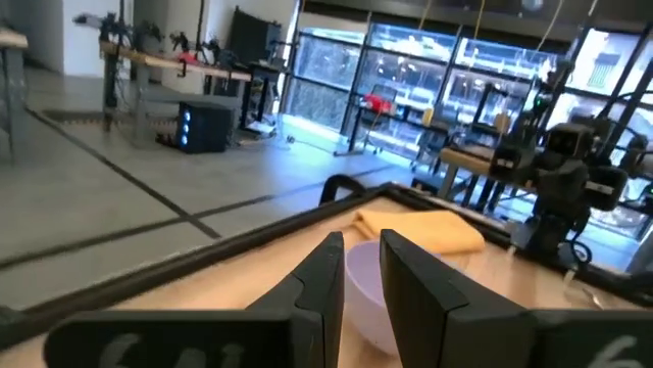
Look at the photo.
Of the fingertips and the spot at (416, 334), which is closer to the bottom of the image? The spot at (416, 334).
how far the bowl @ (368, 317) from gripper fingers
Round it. Approx. 9 in.
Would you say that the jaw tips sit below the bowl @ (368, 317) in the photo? No.
